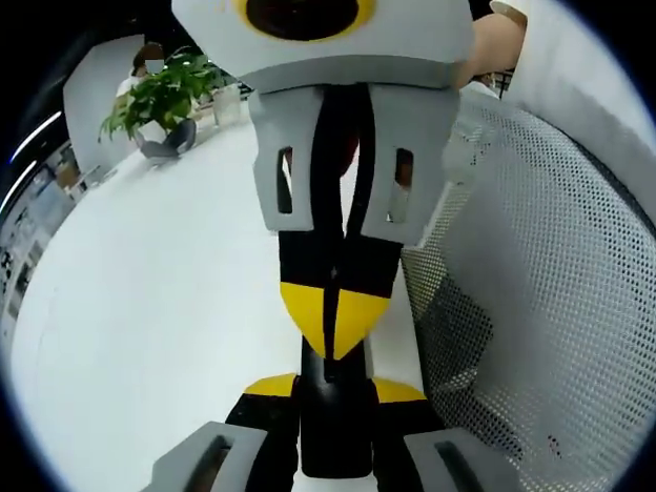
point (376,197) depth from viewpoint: 8 cm
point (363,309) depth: 9 cm
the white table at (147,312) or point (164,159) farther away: Point (164,159)
